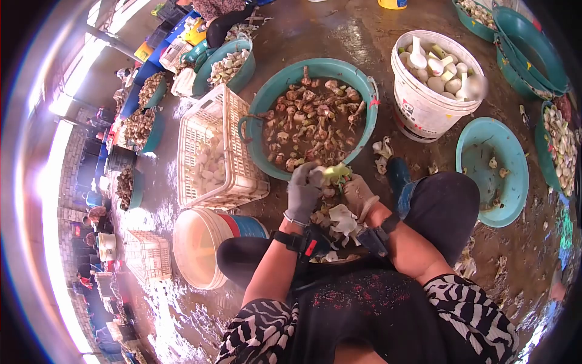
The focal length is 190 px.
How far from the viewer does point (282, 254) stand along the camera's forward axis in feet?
1.15

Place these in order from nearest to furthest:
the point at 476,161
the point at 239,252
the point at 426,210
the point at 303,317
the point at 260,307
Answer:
the point at 303,317 < the point at 260,307 < the point at 426,210 < the point at 239,252 < the point at 476,161

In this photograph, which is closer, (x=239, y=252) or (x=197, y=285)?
(x=239, y=252)

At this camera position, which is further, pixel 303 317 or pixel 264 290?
pixel 264 290

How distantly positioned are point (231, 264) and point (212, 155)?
0.59 metres

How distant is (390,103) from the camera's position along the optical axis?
2.302 ft

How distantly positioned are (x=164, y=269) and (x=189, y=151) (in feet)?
3.25

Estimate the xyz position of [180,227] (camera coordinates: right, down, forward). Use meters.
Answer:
(-0.503, 0.165, 0.628)

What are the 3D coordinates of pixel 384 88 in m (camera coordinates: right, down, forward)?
(0.364, -0.449, 0.713)

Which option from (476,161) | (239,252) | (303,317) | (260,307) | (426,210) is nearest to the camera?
(303,317)

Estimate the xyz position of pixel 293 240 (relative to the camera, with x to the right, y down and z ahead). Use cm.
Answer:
(-2.3, 10.9, 36.7)

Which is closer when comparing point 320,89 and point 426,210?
point 426,210

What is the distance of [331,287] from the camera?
11.23 inches

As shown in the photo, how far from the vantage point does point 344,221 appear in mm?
630

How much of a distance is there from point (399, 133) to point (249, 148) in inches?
24.83

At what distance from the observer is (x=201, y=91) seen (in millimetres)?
1001

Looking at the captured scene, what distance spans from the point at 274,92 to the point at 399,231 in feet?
2.48

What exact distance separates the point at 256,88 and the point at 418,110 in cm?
92.3

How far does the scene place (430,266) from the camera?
0.843 ft

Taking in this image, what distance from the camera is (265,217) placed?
85.8cm

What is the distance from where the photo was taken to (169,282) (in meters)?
1.10

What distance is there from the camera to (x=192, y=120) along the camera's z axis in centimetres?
86.4

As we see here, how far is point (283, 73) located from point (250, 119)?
0.26 metres
